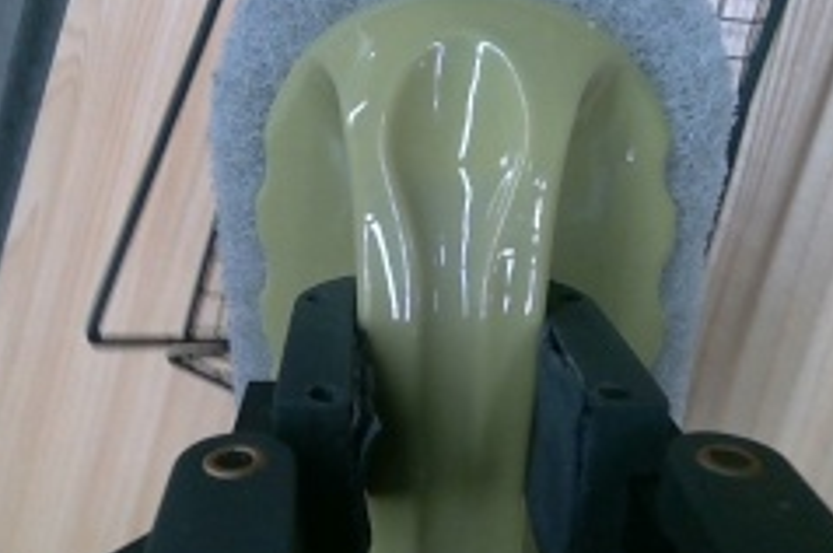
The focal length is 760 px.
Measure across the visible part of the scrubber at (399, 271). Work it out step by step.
Physical span ≈ 8.8 cm
Edge pixels: (223, 247), (694, 312)
Span in pixels = √((694 - 223)² + (312 - 247)²) = 475 px
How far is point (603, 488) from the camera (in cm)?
7.9
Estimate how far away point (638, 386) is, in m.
0.079
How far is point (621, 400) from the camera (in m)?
0.077
